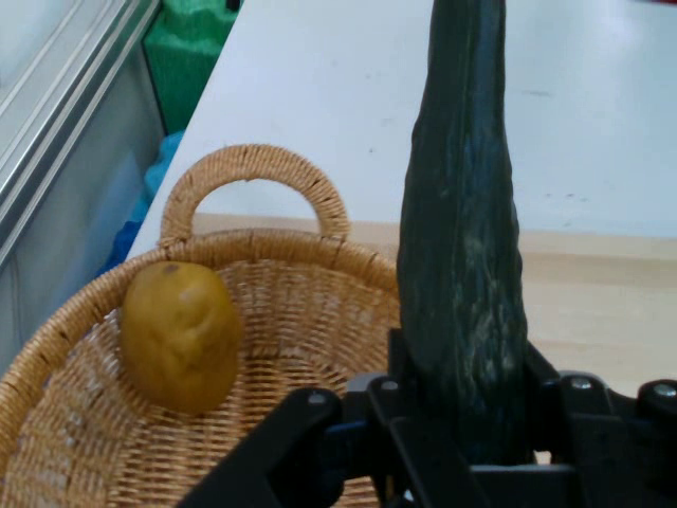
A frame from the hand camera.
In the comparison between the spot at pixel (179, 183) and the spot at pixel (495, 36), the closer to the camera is the spot at pixel (495, 36).
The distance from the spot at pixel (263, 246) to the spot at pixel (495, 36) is 24 cm.
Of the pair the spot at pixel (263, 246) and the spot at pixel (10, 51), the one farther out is the spot at pixel (10, 51).
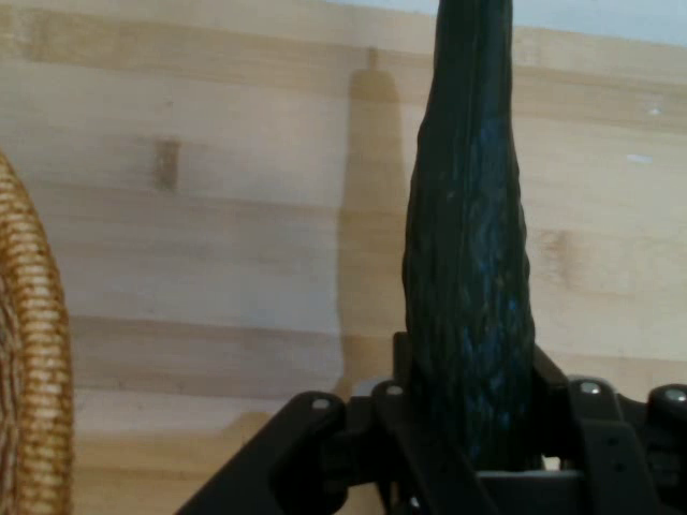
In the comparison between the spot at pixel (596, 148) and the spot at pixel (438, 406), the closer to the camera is the spot at pixel (438, 406).
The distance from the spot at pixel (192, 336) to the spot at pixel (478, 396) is 11 cm.
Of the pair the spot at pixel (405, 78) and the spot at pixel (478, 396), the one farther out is the spot at pixel (405, 78).
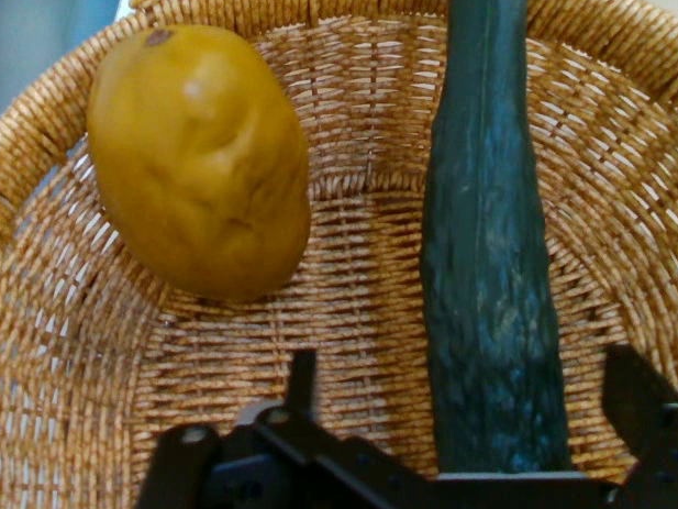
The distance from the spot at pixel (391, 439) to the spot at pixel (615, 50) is 14 cm.
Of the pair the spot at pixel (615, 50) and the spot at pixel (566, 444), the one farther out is the spot at pixel (615, 50).
